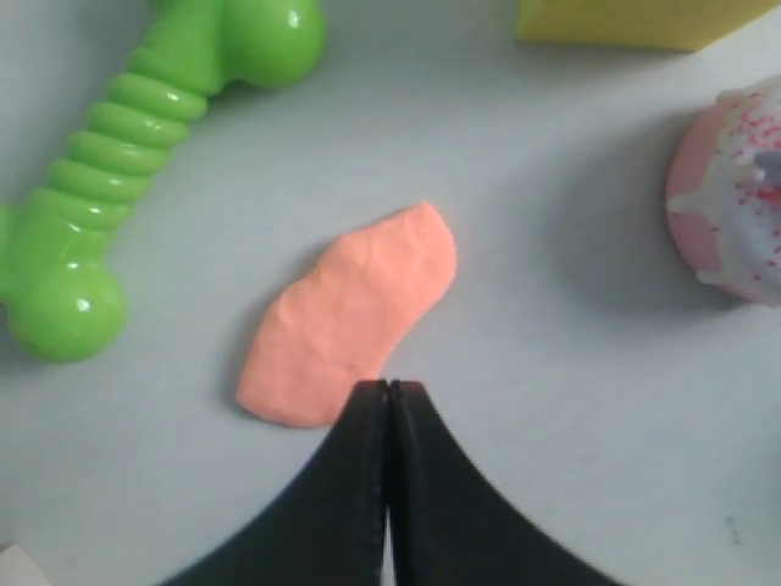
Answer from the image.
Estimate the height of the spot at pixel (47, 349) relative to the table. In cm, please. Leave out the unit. 2.7
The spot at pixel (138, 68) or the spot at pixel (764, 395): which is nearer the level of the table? spot at pixel (764, 395)
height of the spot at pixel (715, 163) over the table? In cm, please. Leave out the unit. 3.0
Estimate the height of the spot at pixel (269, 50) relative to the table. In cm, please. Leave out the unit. 2.8
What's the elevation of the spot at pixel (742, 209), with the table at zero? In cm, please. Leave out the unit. 3.6
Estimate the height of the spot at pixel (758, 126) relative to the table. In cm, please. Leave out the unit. 3.7
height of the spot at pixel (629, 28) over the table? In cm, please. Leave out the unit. 1.6
